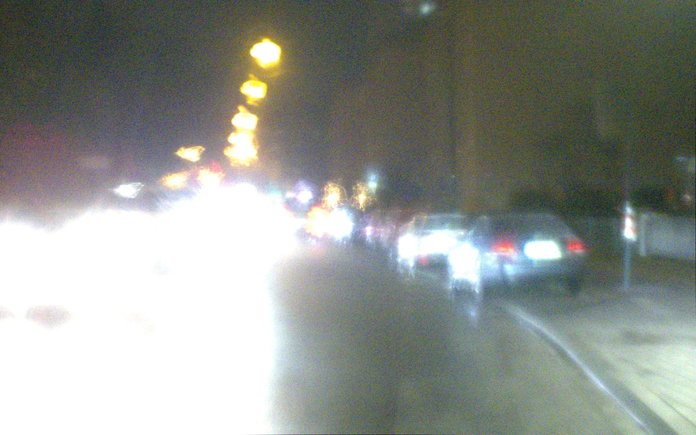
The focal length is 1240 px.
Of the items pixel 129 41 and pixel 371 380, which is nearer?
pixel 371 380

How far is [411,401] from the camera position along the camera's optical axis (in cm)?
972

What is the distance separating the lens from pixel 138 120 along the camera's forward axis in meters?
50.0

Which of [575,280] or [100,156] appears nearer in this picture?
[575,280]

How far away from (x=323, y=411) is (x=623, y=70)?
6155 cm

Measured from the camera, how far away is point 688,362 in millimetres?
12341

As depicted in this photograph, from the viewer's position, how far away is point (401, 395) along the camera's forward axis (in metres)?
10.1

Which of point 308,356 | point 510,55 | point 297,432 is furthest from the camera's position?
point 510,55

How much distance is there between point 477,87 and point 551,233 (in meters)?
51.6

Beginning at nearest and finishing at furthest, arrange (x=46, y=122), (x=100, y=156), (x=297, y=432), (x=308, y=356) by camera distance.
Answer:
1. (x=297, y=432)
2. (x=308, y=356)
3. (x=100, y=156)
4. (x=46, y=122)

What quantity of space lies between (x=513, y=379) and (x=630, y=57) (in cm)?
5962

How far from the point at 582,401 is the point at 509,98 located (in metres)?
59.1

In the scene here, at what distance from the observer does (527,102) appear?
223 feet

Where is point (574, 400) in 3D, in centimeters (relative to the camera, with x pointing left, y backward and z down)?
(-180, -978, 146)

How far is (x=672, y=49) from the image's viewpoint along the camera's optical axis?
2688 inches

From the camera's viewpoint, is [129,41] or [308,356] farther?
[129,41]

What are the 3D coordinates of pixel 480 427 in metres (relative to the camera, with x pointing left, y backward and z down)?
(-0.93, -8.58, 1.47)

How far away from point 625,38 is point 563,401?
6104 cm

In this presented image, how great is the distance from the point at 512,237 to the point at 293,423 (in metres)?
13.0

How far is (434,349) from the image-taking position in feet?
46.4

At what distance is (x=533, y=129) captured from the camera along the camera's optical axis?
68.1 meters

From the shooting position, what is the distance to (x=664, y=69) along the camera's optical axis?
68.3 meters

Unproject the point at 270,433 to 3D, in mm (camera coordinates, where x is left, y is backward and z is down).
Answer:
(506, -8396, 1476)
